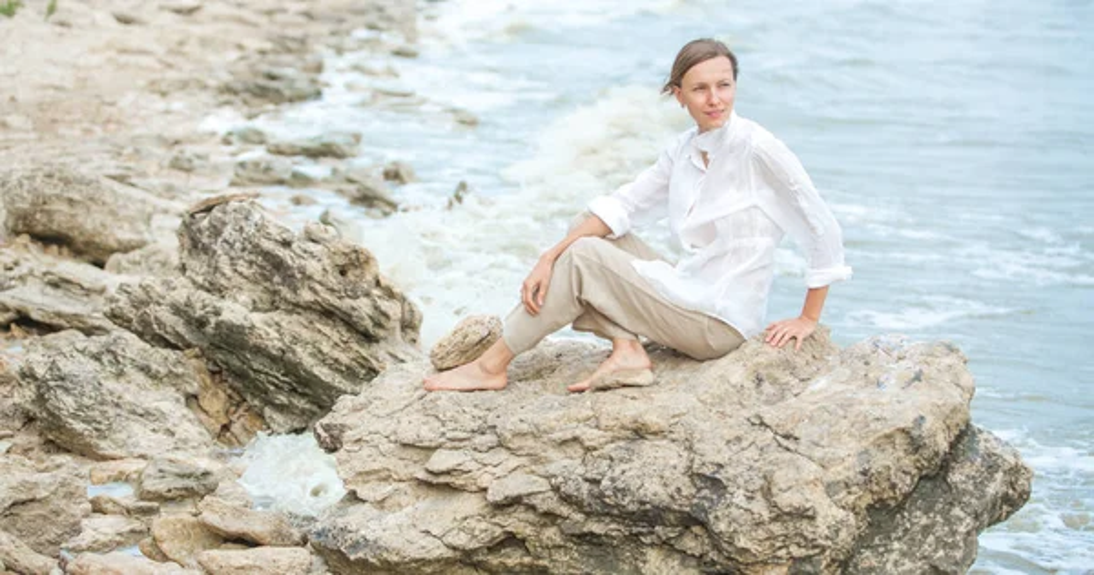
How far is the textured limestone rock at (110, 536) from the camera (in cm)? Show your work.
Opposite edges: (71, 538), (146, 534)
True size ≈ 29.8 cm
Size in the image = √((146 - 71)² + (538 - 534)²) = 75 px
Focal length ≈ 1310 px
Depth = focal length · true size / size in the image = 1310 · 29.8 / 75 = 520.5 cm
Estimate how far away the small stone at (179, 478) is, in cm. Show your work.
Opposite edges: (137, 478), (221, 478)
True size ≈ 36.3 cm
Size in the image = 221 - 137 = 84 px
Depth = focal length · true size / size in the image = 1310 · 36.3 / 84 = 566.1 cm
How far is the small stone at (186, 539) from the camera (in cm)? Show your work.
Opposite edges: (150, 526), (222, 542)
True size ≈ 29.6 cm
Size in the image = √((222 - 150)² + (542 - 526)²) = 74 px
Depth = focal length · true size / size in the image = 1310 · 29.6 / 74 = 524.0 cm
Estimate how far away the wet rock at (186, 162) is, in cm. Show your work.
Opposite edges: (171, 156), (208, 165)
True size ≈ 34.5 cm
Size in the image = √((208 - 171)² + (165 - 156)²) = 38 px
Depth = focal length · true size / size in the image = 1310 · 34.5 / 38 = 1189.3 cm
